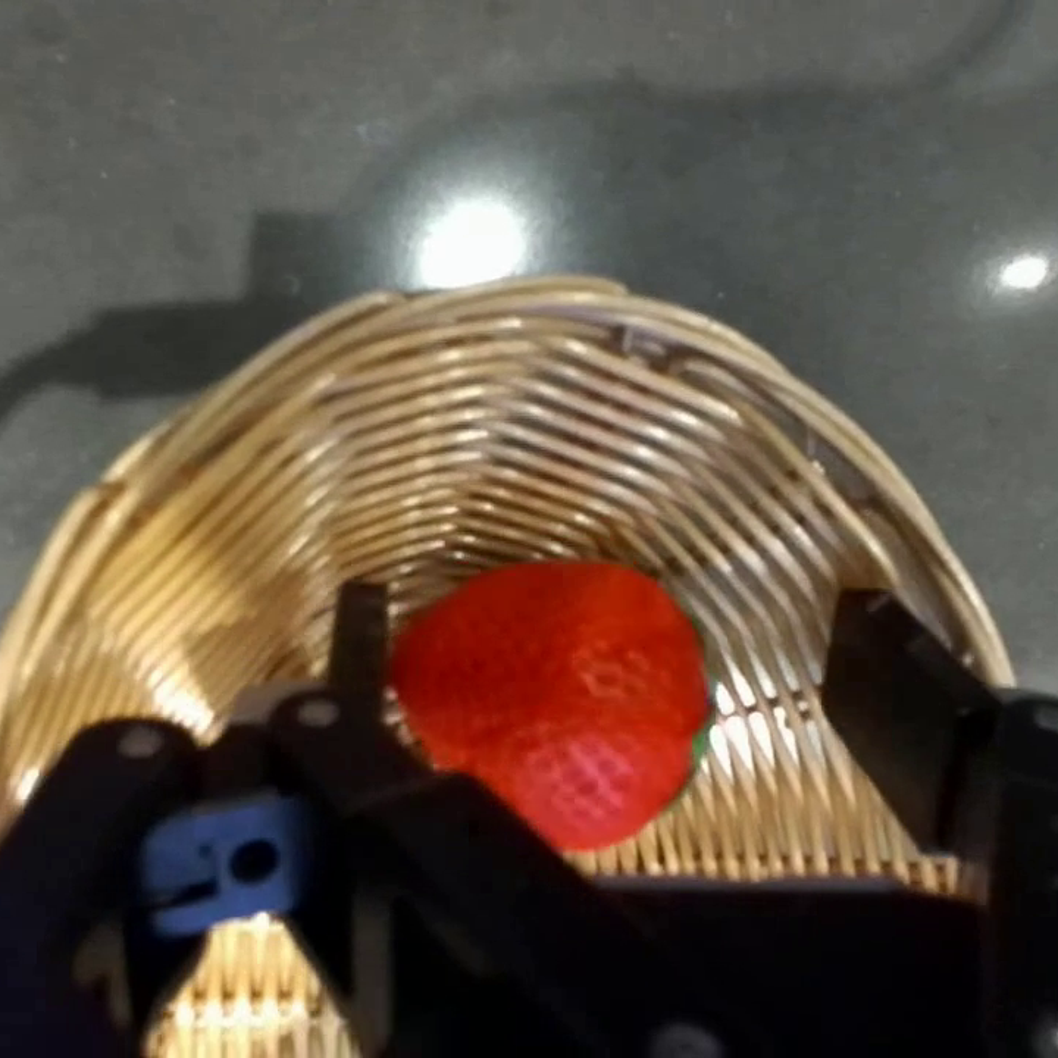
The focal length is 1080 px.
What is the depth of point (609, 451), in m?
0.169
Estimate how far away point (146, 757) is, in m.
0.109
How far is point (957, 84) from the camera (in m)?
0.233
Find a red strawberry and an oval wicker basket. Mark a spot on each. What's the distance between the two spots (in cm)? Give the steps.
Red strawberry: at (554, 691), depth ~ 15.1 cm
Oval wicker basket: at (495, 426), depth ~ 16.7 cm
Difference across the image ~ 3.9 cm
Depth difference = 16.7 - 15.1 = 1.6 cm
Straight-line distance = sqrt(difference across the image**2 + depth difference**2) = sqrt(3.9**2 + 1.6**2) = 4.2 cm
